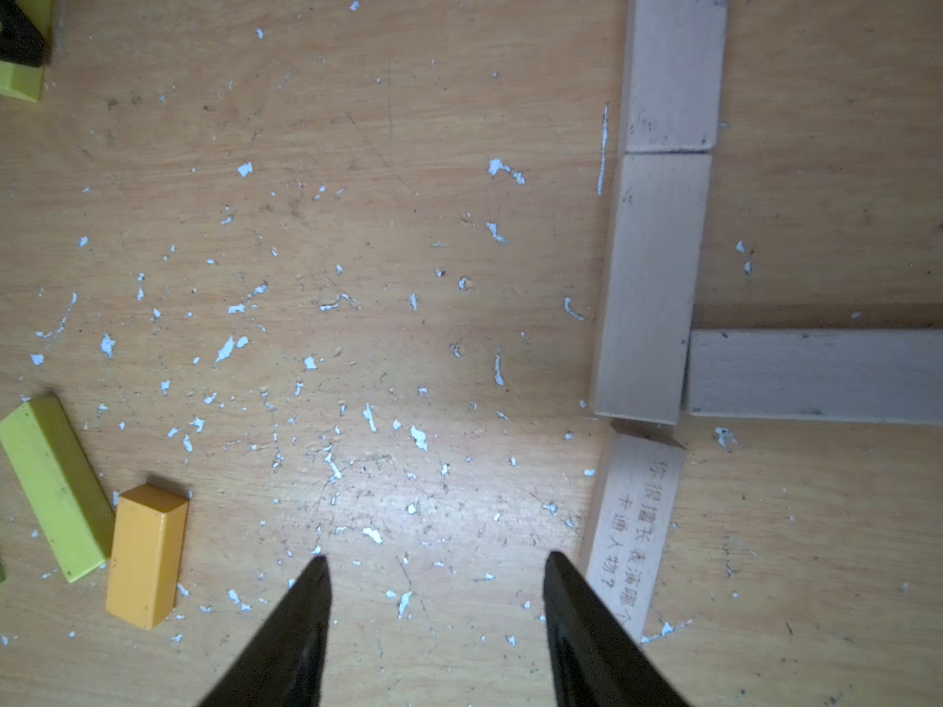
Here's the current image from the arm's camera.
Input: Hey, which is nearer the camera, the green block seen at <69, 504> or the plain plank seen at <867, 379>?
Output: The plain plank.
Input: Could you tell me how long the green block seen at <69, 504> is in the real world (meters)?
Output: 0.088 meters.
